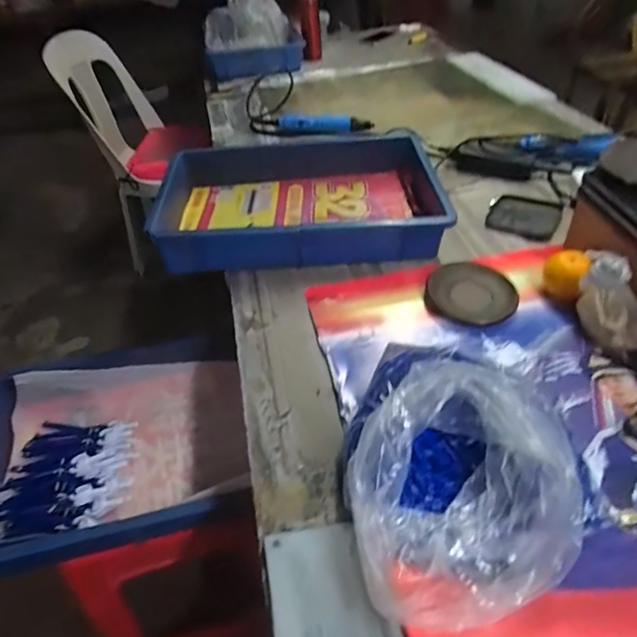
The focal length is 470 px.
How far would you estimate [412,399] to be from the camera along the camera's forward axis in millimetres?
397

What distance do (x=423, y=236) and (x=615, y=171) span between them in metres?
0.239

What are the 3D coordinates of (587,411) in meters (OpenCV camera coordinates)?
(0.282, 0.098, 0.498)

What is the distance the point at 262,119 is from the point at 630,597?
1094 mm

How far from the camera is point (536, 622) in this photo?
358 millimetres

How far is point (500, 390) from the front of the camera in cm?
38.3

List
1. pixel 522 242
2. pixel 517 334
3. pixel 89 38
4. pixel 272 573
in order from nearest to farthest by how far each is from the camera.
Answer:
pixel 272 573 → pixel 517 334 → pixel 522 242 → pixel 89 38

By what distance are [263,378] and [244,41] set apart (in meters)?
1.270

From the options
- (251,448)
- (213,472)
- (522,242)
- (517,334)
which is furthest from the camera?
(522,242)

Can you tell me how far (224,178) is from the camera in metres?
0.876

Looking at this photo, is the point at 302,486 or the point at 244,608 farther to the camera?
the point at 244,608

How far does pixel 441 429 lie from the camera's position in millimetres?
449

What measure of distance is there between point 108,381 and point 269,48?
1184mm

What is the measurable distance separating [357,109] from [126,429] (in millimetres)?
913

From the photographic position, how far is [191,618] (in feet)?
2.707

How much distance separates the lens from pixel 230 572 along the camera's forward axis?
33.57 inches

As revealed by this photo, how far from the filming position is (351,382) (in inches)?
21.30

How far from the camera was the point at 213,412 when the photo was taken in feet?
2.332

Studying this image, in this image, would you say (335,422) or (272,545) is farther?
(335,422)

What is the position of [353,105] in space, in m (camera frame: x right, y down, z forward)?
(0.088, -0.530, 1.180)

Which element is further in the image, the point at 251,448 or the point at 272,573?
the point at 251,448

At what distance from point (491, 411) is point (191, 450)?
0.443 meters

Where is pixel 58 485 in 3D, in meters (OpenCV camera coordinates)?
(-0.332, 0.213, 0.606)
